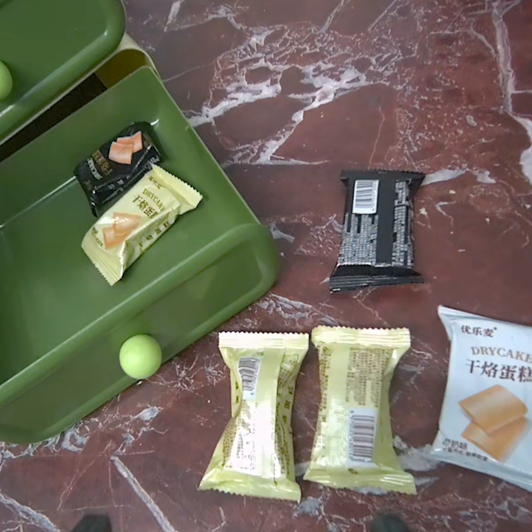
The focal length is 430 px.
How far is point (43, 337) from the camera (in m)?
0.318
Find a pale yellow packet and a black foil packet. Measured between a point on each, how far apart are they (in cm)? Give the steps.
Pale yellow packet: at (355, 460), depth ≈ 20.7 cm
Black foil packet: at (376, 260), depth ≈ 25.8 cm
Difference across the image ≈ 9.8 cm
Depth difference = 25.8 − 20.7 = 5.1 cm
Straight-line distance = √(difference across the image² + depth difference²) = √(9.8² + 5.1²) = 11.0 cm
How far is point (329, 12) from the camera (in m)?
0.385
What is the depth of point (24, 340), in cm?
31.8
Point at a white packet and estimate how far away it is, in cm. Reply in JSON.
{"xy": [489, 426], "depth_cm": 20.5}
